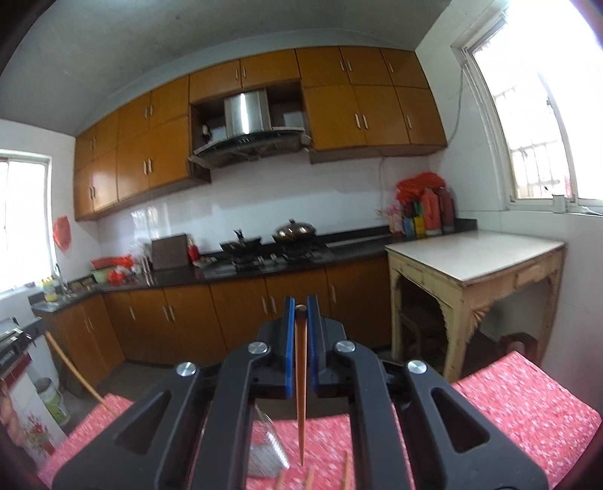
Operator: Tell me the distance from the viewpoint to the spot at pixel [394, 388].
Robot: 0.2 ft
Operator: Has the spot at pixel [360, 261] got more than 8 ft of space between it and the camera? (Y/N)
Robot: N
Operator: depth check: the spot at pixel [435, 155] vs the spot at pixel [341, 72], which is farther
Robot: the spot at pixel [435, 155]
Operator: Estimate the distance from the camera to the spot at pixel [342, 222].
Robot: 6.3 ft
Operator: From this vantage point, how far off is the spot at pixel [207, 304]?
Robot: 4.6 ft
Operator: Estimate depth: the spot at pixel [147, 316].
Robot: 4.7 ft
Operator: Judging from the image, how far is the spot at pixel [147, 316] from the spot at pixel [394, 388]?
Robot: 6.2 ft
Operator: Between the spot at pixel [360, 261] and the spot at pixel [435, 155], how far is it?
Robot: 4.2 ft
